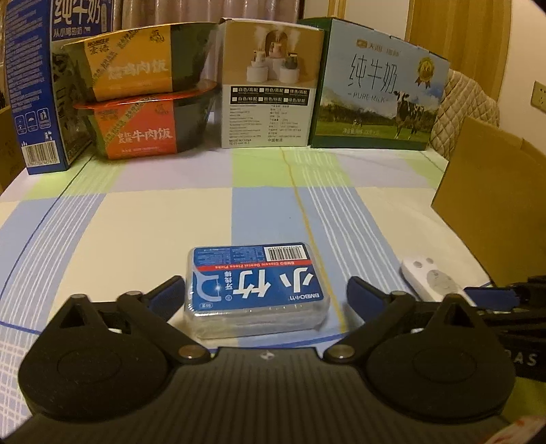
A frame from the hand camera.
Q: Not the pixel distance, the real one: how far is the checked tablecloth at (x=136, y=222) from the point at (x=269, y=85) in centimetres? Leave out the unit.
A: 23.1
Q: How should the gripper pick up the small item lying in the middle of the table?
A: Close the fingers gently on its opposite sides and lift it straight up.
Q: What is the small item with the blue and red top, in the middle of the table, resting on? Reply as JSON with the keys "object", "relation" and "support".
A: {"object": "small item with a blue and red top", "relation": "on", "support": "cloth-covered table"}
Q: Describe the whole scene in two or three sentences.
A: A black gripper reaches over a table covered with a pale cloth that has blue and yellow bands. A small white item with a blue and red top sits in the middle, and several boxes and packages stand along the back. Wooden chairs can be seen behind the table.
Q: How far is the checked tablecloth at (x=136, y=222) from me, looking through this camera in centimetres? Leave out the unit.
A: 21.4
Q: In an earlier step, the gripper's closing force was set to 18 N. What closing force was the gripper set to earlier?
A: The gripper's closing force was set to 18 N.
